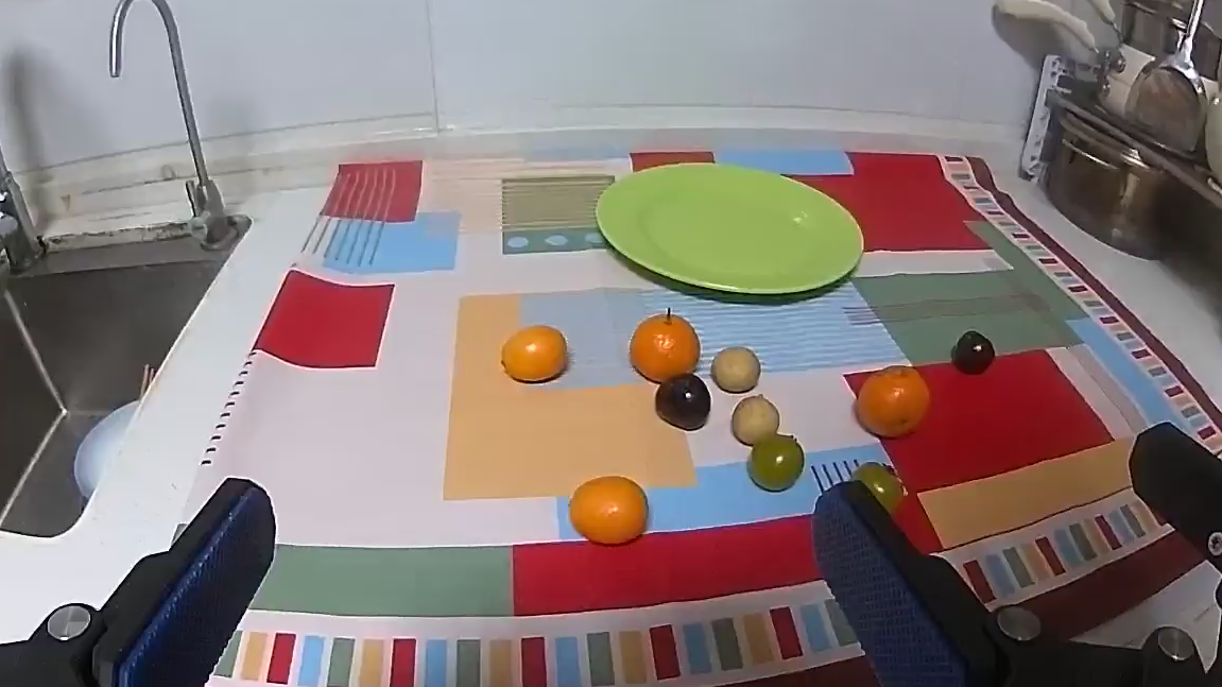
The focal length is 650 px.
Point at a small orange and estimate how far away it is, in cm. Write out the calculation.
Location: (666, 342)
Opposite edges: (630, 358), (697, 336)
Size in the image = sqrt((697 - 630)**2 + (358 - 336)**2) = 71 px
Physical size ~ 4.0 cm
Depth = focal length * physical size / size in the image = 650 * 4.0 / 71 = 36.6 cm
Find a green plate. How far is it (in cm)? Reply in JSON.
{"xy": [724, 227], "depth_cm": 52.3}
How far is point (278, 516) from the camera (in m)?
0.293
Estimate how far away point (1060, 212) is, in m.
0.575
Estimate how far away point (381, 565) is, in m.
0.271
